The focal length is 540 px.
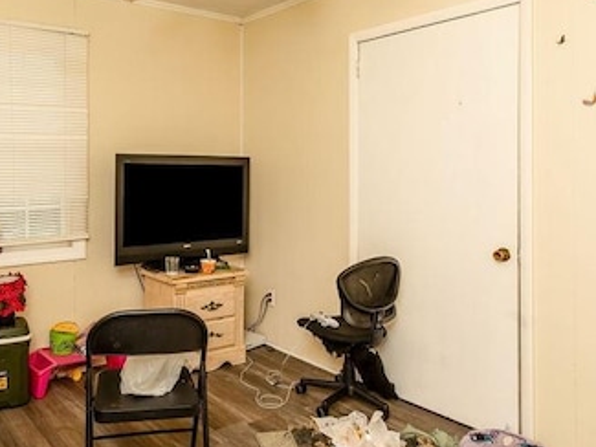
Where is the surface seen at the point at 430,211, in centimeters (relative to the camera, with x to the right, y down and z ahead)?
(71, -8, 321)

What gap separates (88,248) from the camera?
140 inches

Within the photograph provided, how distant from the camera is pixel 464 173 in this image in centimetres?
306

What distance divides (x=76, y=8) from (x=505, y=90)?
2.66 meters

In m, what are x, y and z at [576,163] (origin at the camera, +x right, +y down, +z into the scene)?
(1.23, -0.28, 2.69)

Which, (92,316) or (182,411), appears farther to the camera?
(92,316)

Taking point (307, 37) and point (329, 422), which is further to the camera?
point (307, 37)

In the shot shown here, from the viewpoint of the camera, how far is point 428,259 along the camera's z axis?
3.24m

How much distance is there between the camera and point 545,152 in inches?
109

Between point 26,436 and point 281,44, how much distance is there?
3069mm

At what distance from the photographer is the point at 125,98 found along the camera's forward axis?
3642mm

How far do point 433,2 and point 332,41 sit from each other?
2.40 feet

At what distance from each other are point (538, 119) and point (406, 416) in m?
1.73

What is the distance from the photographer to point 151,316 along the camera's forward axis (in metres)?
2.02

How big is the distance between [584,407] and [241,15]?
3376 mm

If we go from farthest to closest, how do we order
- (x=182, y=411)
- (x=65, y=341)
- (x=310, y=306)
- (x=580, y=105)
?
(x=310, y=306)
(x=65, y=341)
(x=580, y=105)
(x=182, y=411)

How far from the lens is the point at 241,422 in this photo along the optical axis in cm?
299

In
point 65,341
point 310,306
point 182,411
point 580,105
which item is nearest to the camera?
point 182,411

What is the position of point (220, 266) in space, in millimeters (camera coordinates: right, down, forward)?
(-579, 309, 3872)

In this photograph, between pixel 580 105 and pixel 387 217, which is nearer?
pixel 580 105

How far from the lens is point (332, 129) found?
367 cm

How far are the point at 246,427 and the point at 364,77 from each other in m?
2.20

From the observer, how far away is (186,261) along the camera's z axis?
384 centimetres
